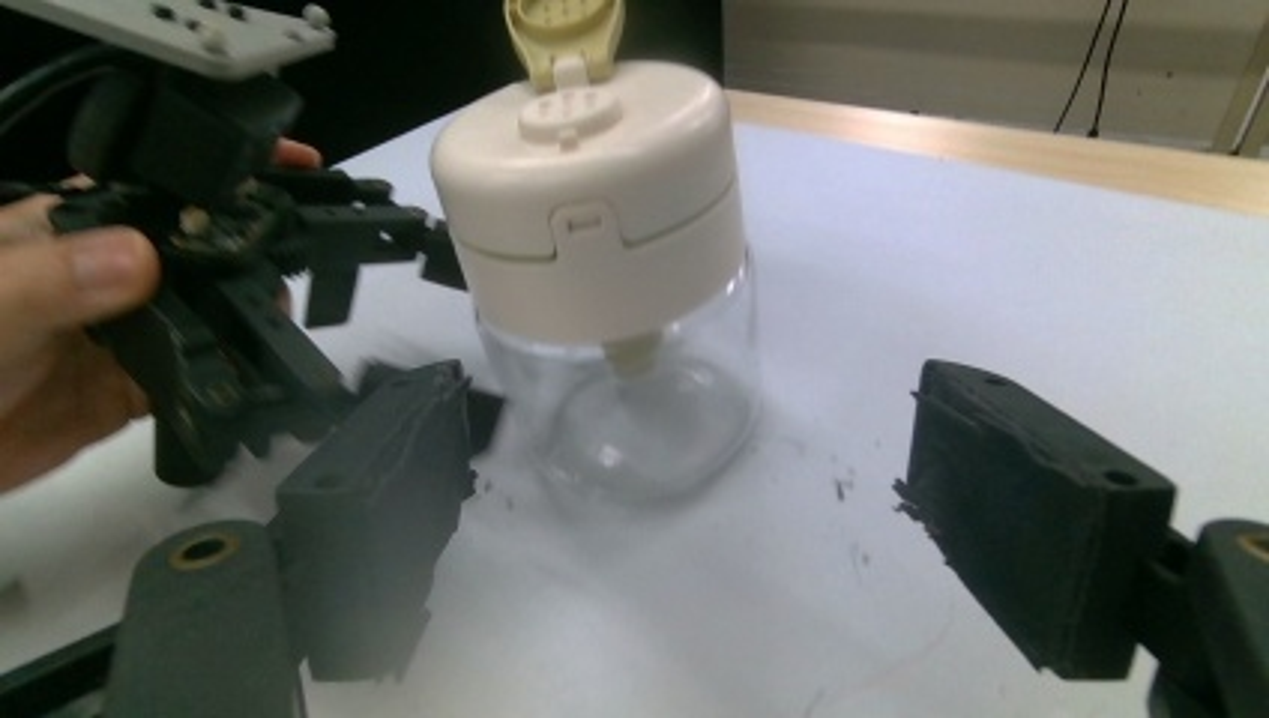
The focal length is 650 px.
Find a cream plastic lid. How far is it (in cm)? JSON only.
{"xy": [585, 172], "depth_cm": 13.7}
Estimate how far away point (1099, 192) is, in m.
0.301
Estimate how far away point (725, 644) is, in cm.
17.1
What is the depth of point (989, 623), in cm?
16.3
